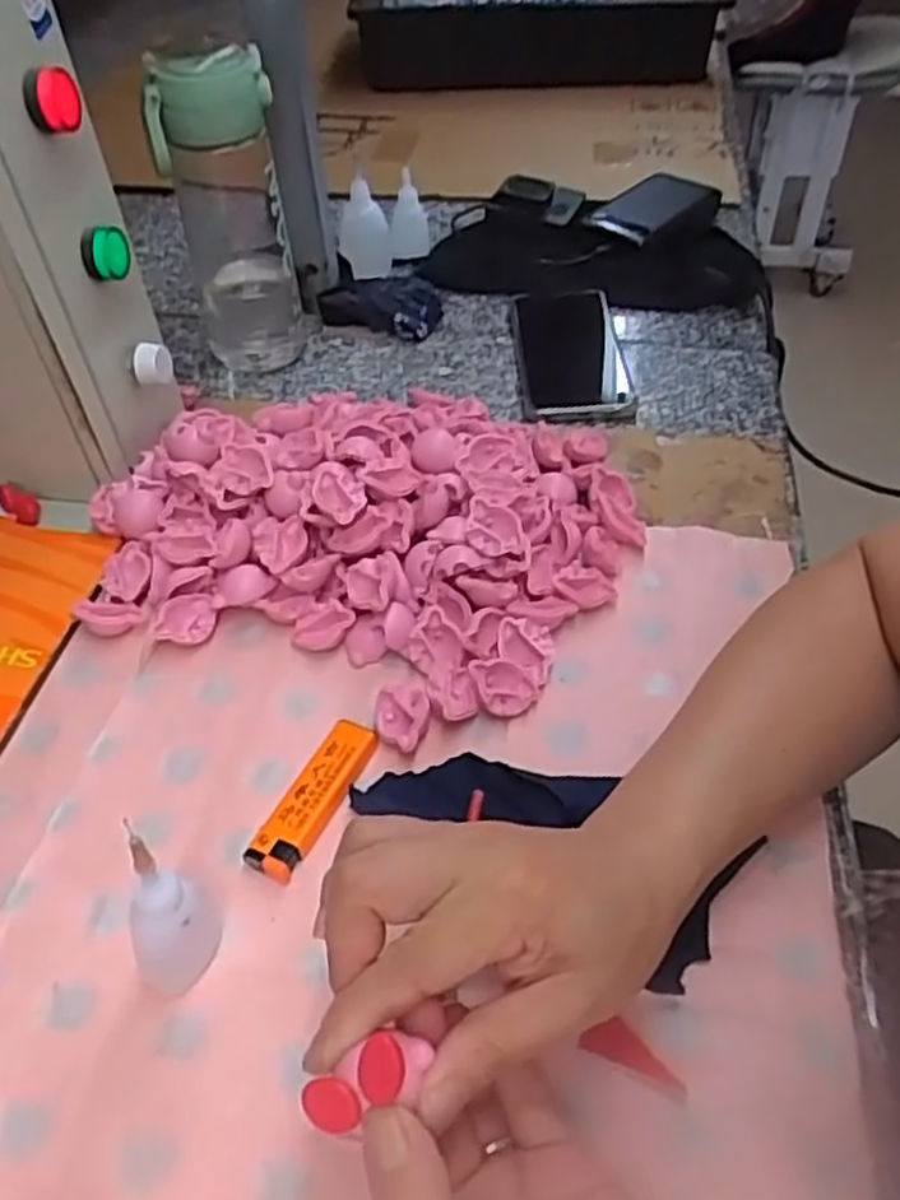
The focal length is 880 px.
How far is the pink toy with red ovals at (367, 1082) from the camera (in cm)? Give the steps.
Edge pixels: (313, 1127), (428, 1042)
Real size across the view ≈ 4.0 cm
Size in pixels = √((428 − 313)² + (1127 − 1042)²) = 143 px
Distance from the camera = focal length × real size / size in pixels = 880 × 4.0 / 143 = 24.6 cm
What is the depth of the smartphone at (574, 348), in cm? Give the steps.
Edge pixels: (575, 292), (575, 421)
Real size across the view ≈ 9.9 cm
Size in pixels = 421 − 292 = 129 px
Distance from the camera = focal length × real size / size in pixels = 880 × 9.9 / 129 = 67.5 cm
